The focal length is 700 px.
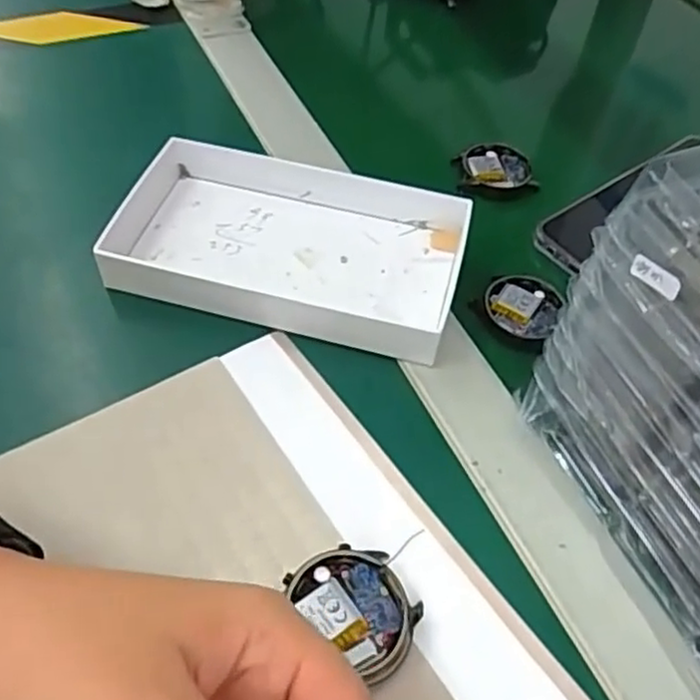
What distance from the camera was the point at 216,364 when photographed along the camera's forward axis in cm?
33.0

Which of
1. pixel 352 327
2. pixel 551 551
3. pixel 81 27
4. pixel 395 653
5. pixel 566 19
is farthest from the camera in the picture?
pixel 566 19

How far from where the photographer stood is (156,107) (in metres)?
0.547

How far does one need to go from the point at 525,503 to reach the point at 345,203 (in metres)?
0.195

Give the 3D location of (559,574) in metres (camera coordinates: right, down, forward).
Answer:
(0.085, 0.091, 0.285)

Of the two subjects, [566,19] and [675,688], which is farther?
[566,19]

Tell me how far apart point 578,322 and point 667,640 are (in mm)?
128

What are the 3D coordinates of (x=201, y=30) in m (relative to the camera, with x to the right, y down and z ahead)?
(-0.113, -0.244, 0.536)

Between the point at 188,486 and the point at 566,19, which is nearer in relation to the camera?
the point at 188,486

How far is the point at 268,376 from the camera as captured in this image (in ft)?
1.095

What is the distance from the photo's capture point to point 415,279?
0.376 meters

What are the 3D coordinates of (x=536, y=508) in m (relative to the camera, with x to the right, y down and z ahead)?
(0.080, 0.068, 0.300)

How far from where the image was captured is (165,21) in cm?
53.1

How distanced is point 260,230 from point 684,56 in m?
0.574

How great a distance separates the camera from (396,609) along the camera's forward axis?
10.17 inches

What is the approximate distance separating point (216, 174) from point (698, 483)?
0.297 metres

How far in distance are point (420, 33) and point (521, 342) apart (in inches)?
19.22

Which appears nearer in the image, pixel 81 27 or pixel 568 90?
pixel 81 27

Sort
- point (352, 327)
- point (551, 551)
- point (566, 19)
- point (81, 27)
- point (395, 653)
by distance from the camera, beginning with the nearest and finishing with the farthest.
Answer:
point (395, 653) < point (551, 551) < point (352, 327) < point (81, 27) < point (566, 19)

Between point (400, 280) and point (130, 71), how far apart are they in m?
0.295

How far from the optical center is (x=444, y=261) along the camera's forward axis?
15.15 inches

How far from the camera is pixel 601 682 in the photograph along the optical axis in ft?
0.866

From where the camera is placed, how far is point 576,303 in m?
0.279
